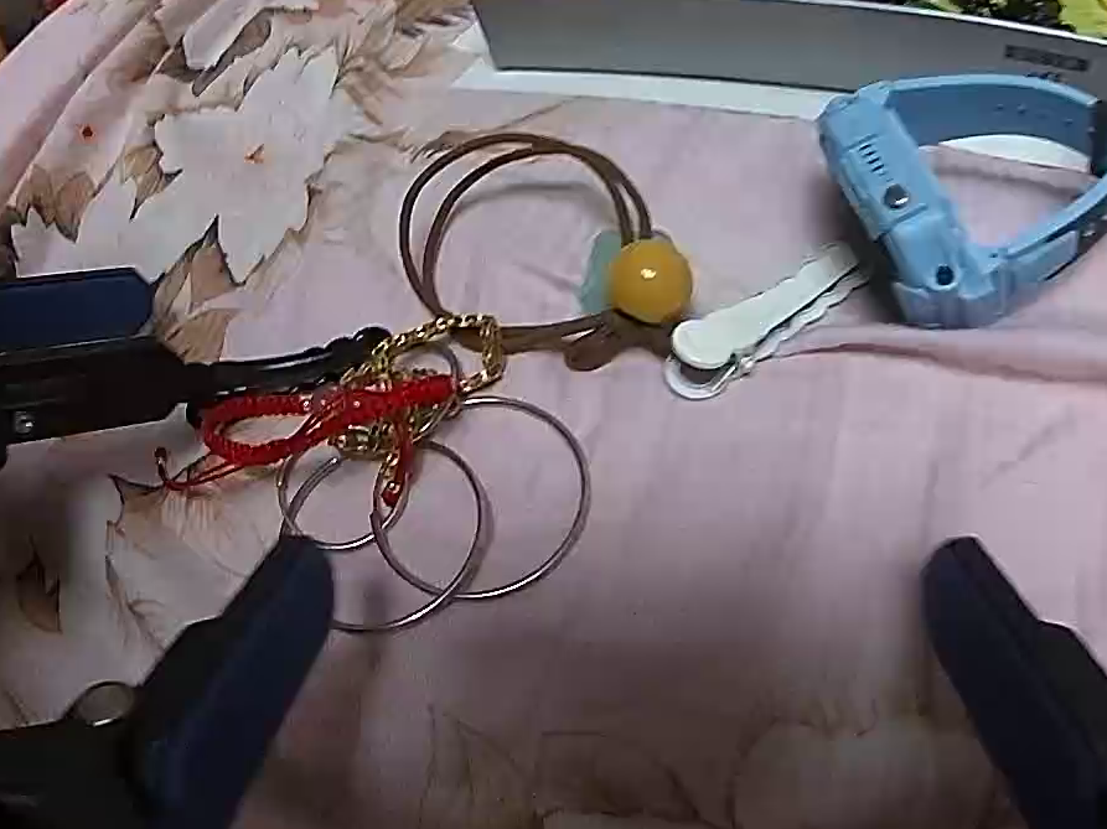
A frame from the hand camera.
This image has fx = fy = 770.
<question>With pixel x increasing to the right, is the grey tray located at (x=816, y=42)'s x-coordinate minus the image centre's x negative or positive?</question>
<answer>positive</answer>
<question>Suppose a sheet of paper hides the photo's right half. Would most of the blue watch located at (x=953, y=283) be hidden?</question>
<answer>yes</answer>
<question>To push the grey tray located at (x=816, y=42) off the nearer of the photo's left and right edges, which side of it do I poke, right or left?</question>
<answer>left</answer>
<question>Sweeping the blue watch located at (x=953, y=283) farther from the yellow bead located at (x=651, y=283): fingers go on which side of the blue watch located at (x=953, y=283), right or left, in the camera view?</question>
<answer>left</answer>
